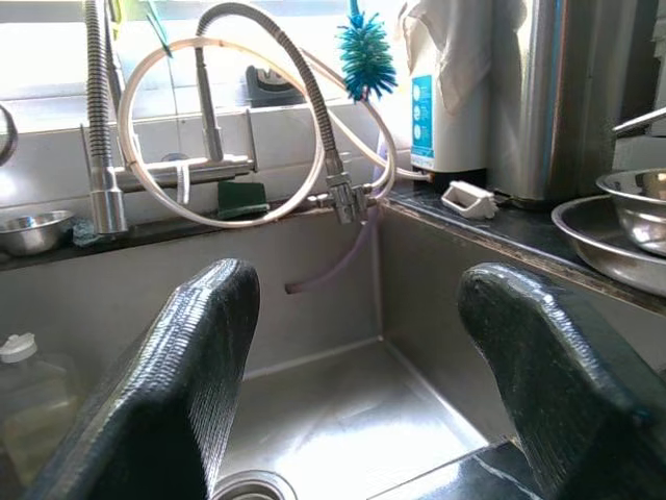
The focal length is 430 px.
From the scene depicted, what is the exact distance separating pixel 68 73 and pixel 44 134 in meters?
0.130

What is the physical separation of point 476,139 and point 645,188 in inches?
8.56

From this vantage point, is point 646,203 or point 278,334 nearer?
point 646,203

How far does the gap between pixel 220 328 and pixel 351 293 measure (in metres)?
0.555

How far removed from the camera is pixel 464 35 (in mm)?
469

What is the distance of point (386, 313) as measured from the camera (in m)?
0.612

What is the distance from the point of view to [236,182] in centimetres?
56.5

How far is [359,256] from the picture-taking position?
2.002ft

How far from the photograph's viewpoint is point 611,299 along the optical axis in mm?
274

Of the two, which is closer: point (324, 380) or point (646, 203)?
point (646, 203)

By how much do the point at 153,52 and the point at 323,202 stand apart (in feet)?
0.833

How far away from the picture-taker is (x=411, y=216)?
498 mm

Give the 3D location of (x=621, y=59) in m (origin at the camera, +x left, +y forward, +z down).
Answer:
(-0.285, 0.411, -0.190)

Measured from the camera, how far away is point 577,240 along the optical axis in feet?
0.908

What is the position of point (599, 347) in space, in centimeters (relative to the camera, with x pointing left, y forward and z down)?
(-4.0, 6.2, 1.4)

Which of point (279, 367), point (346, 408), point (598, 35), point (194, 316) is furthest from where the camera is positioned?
point (279, 367)

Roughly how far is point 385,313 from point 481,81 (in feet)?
1.091

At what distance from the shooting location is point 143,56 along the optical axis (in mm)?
479

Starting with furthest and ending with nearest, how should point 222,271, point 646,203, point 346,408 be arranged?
point 346,408
point 646,203
point 222,271

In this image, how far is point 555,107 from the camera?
16.41 inches

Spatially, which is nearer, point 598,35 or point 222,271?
point 222,271

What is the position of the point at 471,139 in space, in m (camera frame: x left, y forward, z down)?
(-0.170, 0.516, -0.139)

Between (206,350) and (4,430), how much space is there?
513 millimetres
